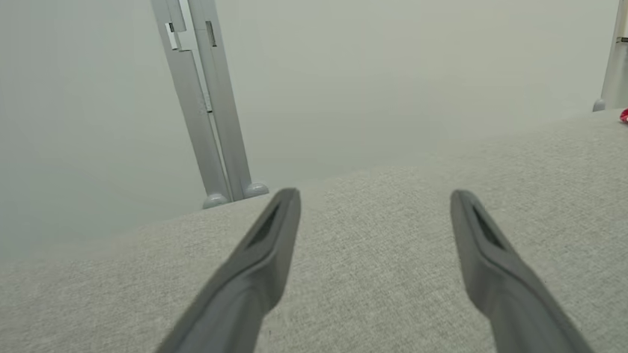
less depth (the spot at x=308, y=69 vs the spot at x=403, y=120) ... the spot at x=308, y=69
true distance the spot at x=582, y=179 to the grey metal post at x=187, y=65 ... 20.4 inches
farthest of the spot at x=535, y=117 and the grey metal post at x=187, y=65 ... the spot at x=535, y=117
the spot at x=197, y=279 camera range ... 8.5 inches
